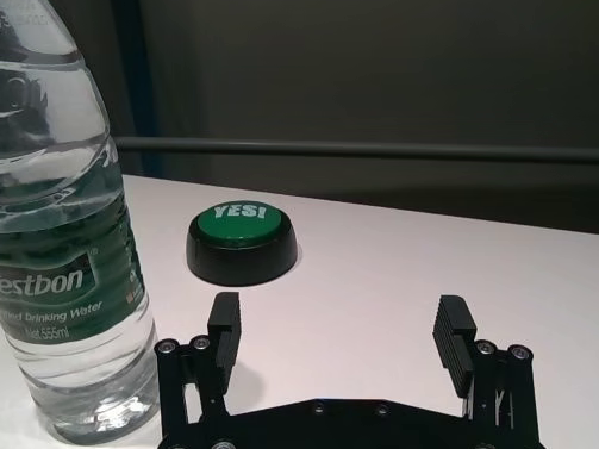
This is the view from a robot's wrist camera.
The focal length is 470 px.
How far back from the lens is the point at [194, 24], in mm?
About 878 mm

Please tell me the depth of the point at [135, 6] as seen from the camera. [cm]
About 89.2 cm

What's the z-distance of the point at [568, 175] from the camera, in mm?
About 897 mm

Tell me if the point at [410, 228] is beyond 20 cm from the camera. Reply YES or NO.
YES

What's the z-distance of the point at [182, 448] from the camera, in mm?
About 103 mm

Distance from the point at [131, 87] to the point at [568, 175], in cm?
About 88.3 cm

